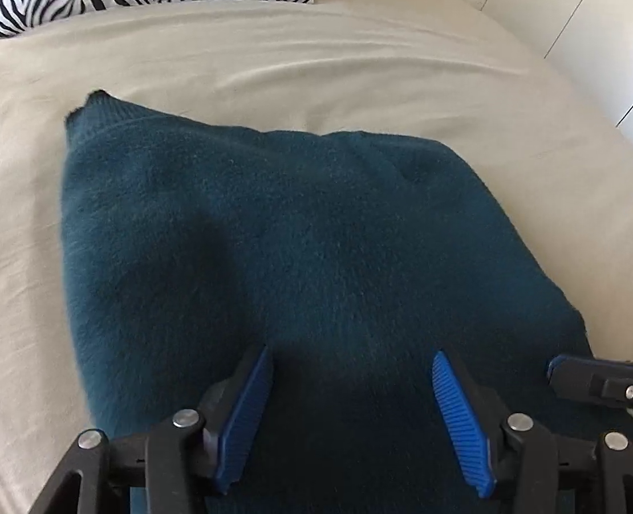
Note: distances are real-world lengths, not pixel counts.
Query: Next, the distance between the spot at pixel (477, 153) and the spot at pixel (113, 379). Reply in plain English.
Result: Around 315 millimeters, point to point.
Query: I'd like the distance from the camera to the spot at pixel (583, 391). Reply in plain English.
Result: Roughly 114 millimeters.
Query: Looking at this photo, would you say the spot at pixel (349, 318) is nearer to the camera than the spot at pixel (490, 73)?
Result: yes
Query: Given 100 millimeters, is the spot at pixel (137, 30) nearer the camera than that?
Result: no
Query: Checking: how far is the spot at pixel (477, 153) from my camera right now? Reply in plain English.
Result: Around 286 millimeters.
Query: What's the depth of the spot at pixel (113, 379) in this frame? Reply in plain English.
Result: Its depth is about 95 millimeters.
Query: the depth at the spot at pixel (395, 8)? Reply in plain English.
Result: Estimated at 535 millimeters.
